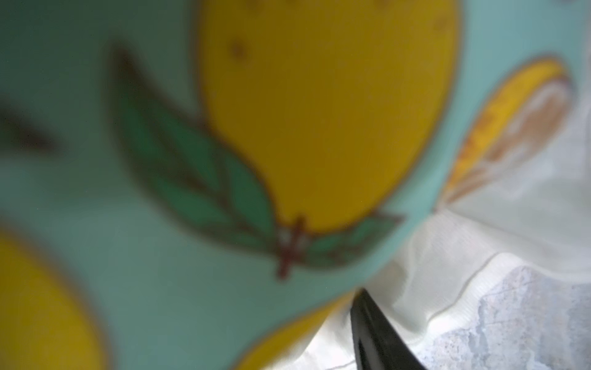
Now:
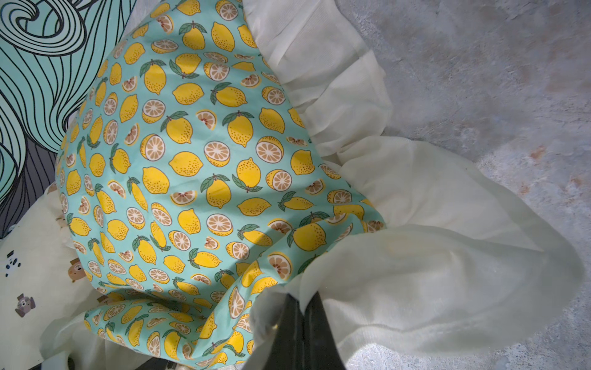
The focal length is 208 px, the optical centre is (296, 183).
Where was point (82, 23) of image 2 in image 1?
out of view
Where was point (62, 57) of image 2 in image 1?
out of view
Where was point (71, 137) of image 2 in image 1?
out of view
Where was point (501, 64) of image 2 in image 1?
out of view
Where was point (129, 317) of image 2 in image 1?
out of view
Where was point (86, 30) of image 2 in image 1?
out of view
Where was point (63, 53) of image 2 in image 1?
out of view
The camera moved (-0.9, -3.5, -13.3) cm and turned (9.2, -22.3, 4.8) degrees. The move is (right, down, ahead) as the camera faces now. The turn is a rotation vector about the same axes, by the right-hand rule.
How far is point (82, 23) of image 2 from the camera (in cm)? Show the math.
Same point in image 1: out of view, so can't triangulate
Depth by eye ≈ 35.3 cm
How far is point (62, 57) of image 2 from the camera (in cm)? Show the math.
Same point in image 1: out of view, so can't triangulate
Depth by eye ≈ 37.1 cm
